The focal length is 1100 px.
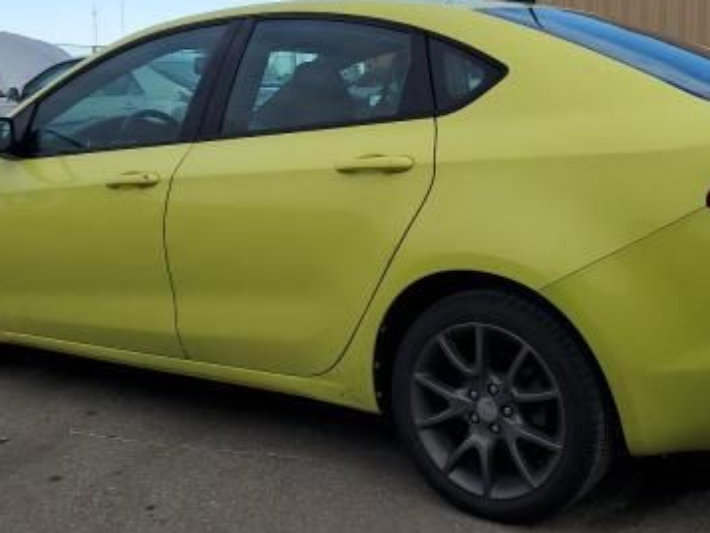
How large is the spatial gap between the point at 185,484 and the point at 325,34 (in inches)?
59.8

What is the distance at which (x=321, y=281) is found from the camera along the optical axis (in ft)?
11.0

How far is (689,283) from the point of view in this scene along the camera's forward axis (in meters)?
2.67

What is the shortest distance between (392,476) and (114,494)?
0.89m

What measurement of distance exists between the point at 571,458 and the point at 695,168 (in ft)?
2.79

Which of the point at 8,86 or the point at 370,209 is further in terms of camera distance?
the point at 8,86

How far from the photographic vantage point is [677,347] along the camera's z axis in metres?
2.73

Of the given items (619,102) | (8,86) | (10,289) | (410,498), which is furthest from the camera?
(8,86)

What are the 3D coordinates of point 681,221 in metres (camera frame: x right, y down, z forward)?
(0.80, -0.11, 2.66)

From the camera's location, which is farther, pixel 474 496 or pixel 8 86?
pixel 8 86

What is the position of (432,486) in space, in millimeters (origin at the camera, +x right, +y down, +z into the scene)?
(234, 661, 3289)

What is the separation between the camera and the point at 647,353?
2.76 meters

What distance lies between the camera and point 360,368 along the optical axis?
132 inches

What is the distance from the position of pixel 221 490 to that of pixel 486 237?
1236 millimetres

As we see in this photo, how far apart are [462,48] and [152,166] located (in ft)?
3.99

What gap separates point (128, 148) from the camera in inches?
156

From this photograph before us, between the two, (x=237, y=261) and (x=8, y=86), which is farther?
(x=8, y=86)

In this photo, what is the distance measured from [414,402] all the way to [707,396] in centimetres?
88

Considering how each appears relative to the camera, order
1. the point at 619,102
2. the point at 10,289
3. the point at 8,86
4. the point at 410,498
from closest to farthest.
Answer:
the point at 619,102
the point at 410,498
the point at 10,289
the point at 8,86

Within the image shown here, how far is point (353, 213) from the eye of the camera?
3.24m

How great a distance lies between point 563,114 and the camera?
2.94 m

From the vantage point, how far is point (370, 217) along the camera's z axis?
3.20 metres

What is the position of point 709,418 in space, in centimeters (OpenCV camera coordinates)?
(91, 39, 278)
